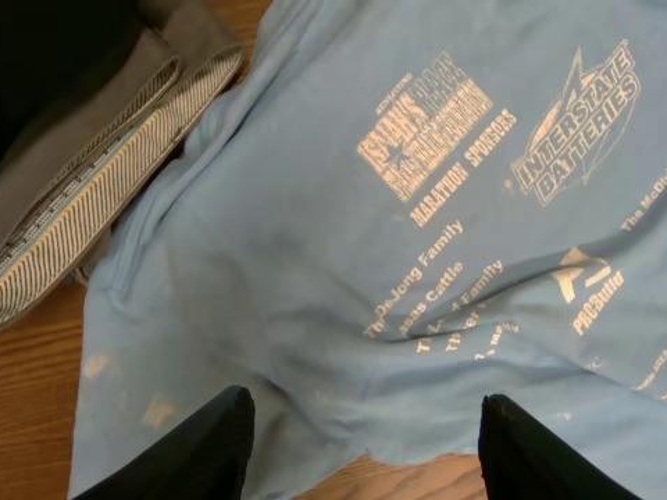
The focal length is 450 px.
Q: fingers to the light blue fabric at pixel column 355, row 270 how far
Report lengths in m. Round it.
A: 0.22 metres
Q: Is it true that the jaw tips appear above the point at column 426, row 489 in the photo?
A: yes
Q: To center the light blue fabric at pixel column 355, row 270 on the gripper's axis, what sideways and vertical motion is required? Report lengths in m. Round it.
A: 0.01 metres to the left; 0.08 metres down
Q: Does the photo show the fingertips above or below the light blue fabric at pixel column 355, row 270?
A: below
